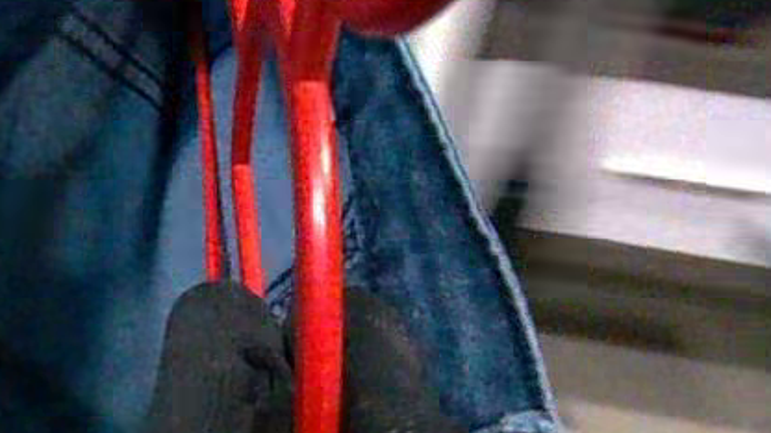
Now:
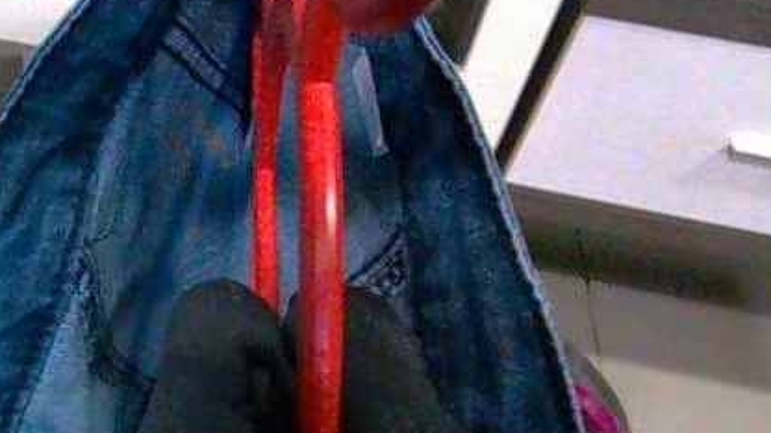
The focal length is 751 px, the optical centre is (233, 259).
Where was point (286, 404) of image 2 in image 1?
on the gripper
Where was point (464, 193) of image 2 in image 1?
moved
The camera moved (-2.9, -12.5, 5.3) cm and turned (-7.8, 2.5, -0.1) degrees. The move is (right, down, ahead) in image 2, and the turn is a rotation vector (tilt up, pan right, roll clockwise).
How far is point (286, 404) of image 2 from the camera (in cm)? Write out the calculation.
In image 1: it moves with the camera, so can't triangulate
Estimated depth ≈ 6.9 cm
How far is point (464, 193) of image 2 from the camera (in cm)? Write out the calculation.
In image 1: it moved, so can't triangulate
Estimated depth ≈ 15.4 cm
